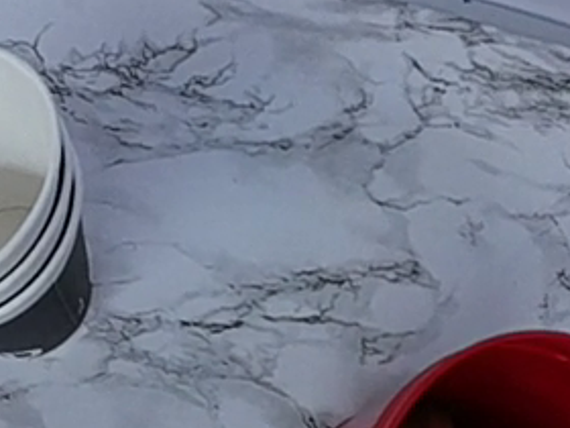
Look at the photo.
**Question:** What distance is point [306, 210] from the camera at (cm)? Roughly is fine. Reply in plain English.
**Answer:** Maybe 37 centimetres.

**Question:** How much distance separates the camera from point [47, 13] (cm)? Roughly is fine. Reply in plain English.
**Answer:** Depth: 40 centimetres.

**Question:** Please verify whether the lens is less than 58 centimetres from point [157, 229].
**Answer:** Yep

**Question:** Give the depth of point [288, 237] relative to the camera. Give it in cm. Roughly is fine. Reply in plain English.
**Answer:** Maybe 36 centimetres.

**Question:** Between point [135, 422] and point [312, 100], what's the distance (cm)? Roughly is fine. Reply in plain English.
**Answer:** Around 20 centimetres.

